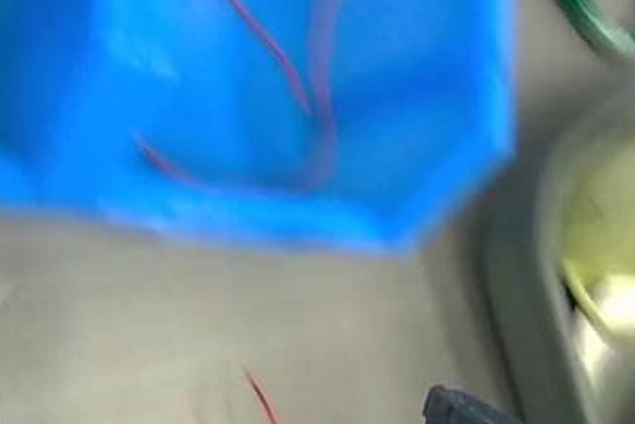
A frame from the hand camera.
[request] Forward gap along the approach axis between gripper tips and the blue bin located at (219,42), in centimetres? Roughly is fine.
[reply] 23 centimetres.
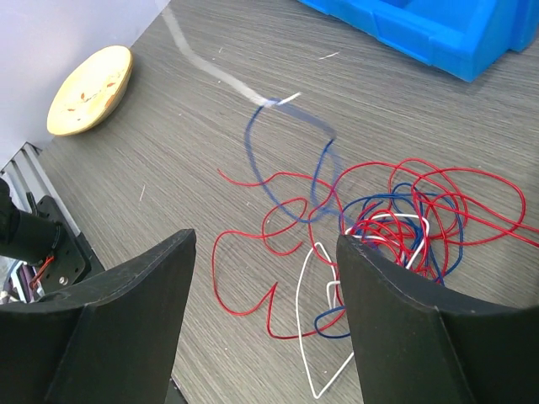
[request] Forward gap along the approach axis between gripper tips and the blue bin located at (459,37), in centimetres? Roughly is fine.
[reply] 18 centimetres.
